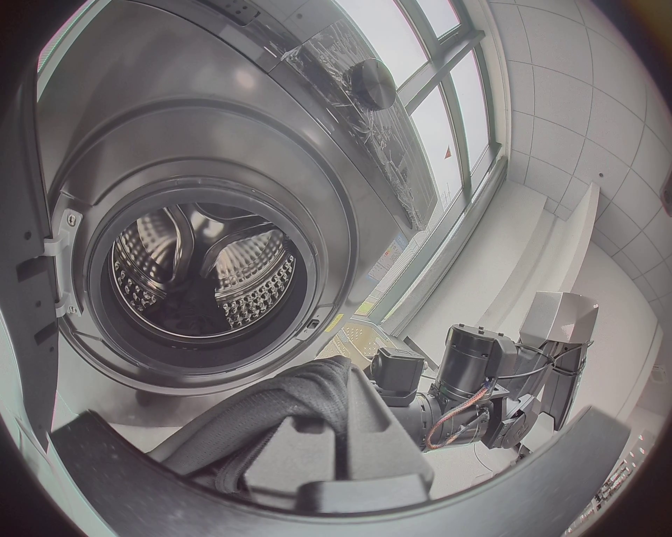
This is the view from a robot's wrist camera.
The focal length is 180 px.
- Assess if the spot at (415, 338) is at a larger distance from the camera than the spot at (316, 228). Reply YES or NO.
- YES
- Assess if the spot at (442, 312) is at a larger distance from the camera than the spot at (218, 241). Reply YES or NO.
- YES
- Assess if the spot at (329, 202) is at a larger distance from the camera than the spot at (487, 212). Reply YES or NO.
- NO
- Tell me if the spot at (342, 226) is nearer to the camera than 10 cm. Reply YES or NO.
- NO
